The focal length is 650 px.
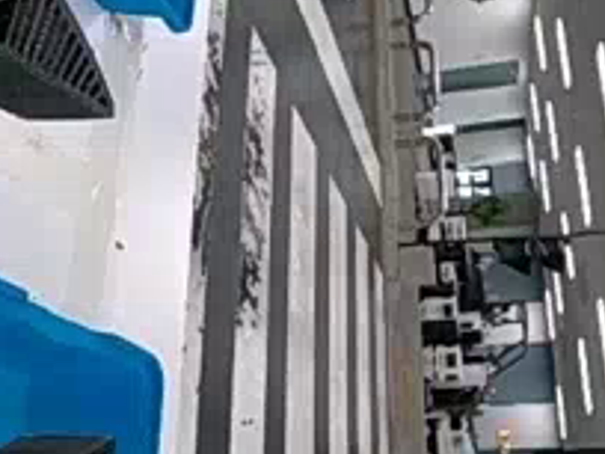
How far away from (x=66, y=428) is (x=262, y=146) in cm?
305.2

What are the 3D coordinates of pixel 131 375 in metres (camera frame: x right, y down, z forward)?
(-0.126, 0.111, 0.479)

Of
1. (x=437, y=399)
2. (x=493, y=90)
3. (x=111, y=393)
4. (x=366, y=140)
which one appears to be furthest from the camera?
(x=437, y=399)

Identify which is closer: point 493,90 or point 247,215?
point 247,215

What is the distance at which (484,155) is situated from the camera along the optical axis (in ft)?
24.740

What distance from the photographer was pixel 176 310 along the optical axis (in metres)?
0.695

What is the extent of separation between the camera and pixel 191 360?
240.4cm

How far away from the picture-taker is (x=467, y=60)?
24.893 feet

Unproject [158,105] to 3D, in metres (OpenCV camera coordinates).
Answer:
(-0.154, -0.130, 0.714)

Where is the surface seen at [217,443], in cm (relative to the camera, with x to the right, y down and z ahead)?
(-33.6, 86.5, 253.4)

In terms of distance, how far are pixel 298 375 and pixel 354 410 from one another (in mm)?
1543

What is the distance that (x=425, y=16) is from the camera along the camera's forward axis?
25.070 feet

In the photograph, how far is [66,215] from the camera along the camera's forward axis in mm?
538

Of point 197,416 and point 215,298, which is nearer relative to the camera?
point 197,416

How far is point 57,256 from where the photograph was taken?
52.0 centimetres

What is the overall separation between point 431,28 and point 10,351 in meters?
7.818

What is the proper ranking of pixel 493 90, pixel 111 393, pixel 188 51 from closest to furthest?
pixel 111 393, pixel 188 51, pixel 493 90

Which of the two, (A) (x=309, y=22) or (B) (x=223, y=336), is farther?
(A) (x=309, y=22)

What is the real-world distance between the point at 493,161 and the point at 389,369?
2717 mm

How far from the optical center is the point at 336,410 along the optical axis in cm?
442.7

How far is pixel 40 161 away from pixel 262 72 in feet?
10.439

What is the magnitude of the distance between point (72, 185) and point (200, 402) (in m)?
2.024

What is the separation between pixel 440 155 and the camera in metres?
7.649
